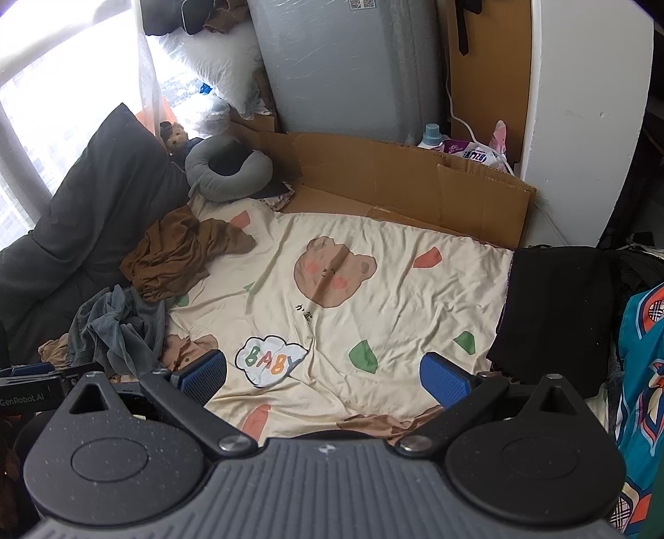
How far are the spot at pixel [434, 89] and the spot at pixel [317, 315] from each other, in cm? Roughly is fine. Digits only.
75
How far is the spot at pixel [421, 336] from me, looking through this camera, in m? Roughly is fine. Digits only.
0.62
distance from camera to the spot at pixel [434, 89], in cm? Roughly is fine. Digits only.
78
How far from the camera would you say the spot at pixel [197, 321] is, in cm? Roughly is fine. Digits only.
76
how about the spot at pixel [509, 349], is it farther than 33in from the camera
No.
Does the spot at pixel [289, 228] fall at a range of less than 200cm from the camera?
Yes.
